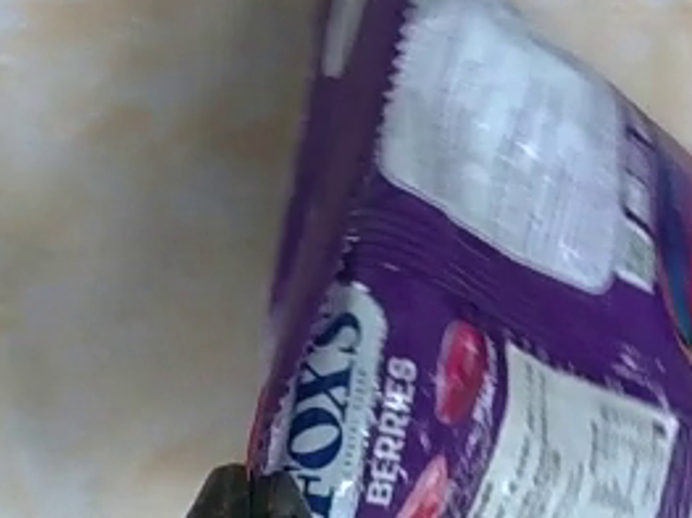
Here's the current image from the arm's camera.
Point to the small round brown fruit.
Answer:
I don't see any small round brown fruit in this image.
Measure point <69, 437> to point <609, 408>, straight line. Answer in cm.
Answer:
Point <69, 437> and point <609, 408> are 10.5 centimeters apart.
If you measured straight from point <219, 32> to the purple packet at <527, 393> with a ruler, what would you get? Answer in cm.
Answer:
distance from point <219, 32> to the purple packet at <527, 393> is roughly 9.4 centimeters
